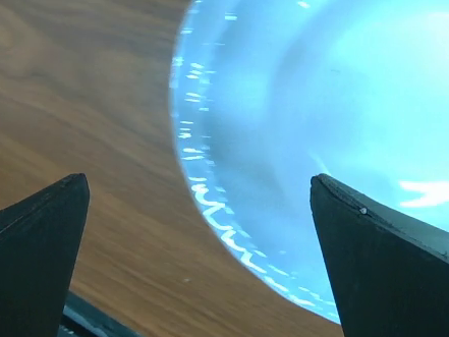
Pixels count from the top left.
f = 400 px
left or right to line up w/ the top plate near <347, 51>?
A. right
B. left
A.
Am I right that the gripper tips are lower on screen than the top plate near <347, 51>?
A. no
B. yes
B.
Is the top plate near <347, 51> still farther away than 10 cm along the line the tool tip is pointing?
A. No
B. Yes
A.
